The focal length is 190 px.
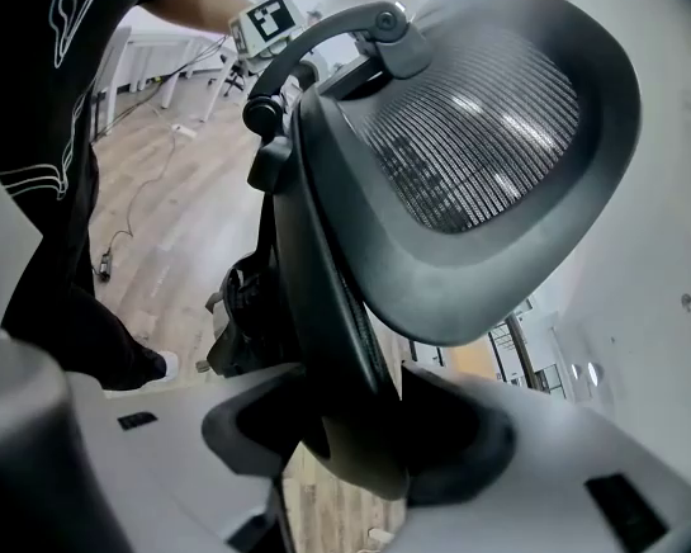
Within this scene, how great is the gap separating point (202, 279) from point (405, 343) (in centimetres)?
184.9

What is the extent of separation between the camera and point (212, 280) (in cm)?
93.7

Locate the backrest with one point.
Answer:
(474, 145)

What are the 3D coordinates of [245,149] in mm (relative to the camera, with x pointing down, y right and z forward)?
(-1244, -1016, 1570)

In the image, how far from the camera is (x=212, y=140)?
1325 mm

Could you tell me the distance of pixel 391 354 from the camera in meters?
1.72

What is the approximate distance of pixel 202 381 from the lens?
2.302ft

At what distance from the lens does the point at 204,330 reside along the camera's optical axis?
817mm

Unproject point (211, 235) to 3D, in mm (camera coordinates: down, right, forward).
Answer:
(-241, -823, 1033)

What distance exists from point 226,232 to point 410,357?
77.17 inches

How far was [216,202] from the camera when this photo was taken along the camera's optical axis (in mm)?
1140

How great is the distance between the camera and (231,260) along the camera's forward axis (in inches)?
41.70

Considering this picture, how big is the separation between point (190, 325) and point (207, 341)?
4.38 inches

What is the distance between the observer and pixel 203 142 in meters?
1.25

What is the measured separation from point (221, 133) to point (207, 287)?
1.61 m
